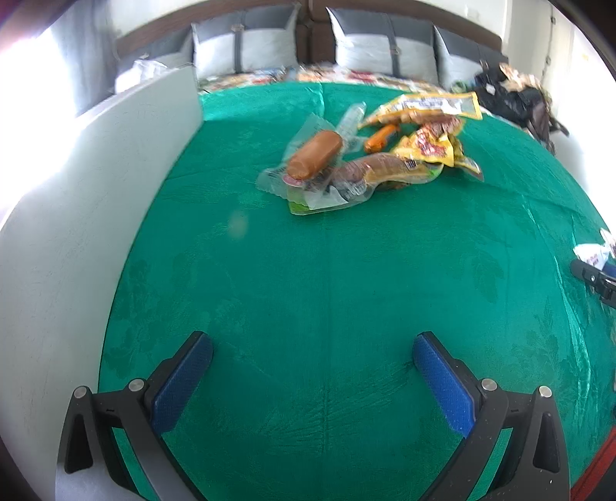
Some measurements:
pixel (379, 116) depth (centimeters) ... 23.2
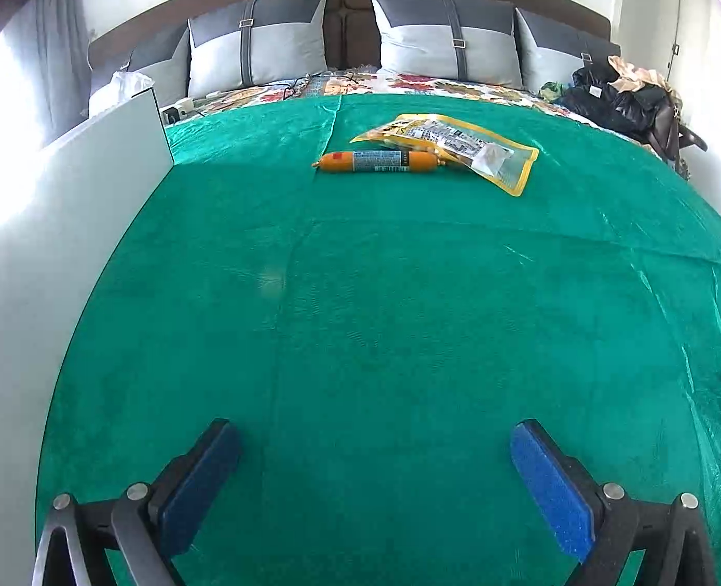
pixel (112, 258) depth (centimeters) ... 18.9
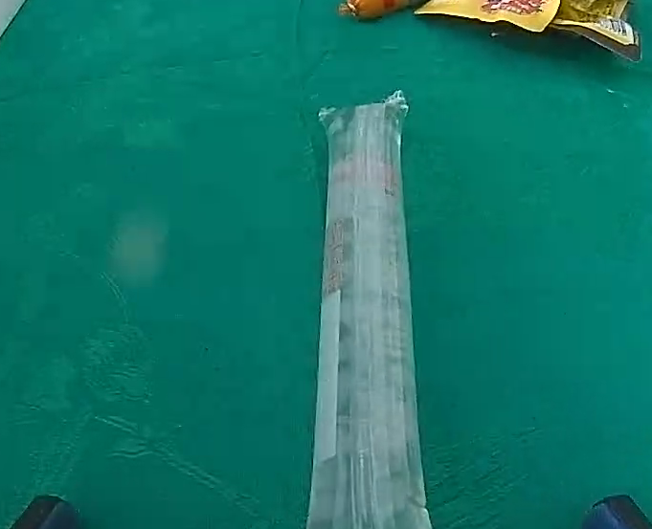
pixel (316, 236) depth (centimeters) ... 15.9
